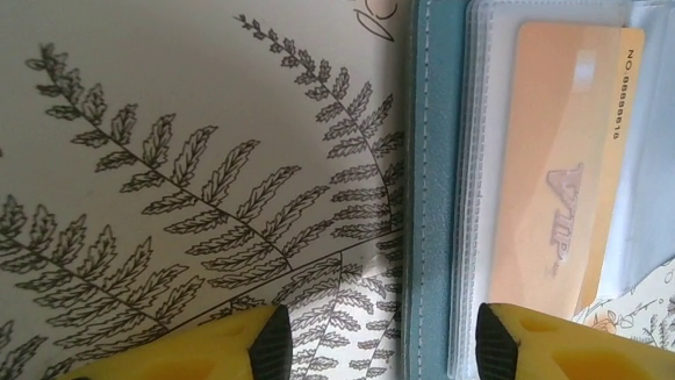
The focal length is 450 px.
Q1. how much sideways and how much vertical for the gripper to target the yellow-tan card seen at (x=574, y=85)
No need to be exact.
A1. 2 inches to the right, 2 inches up.

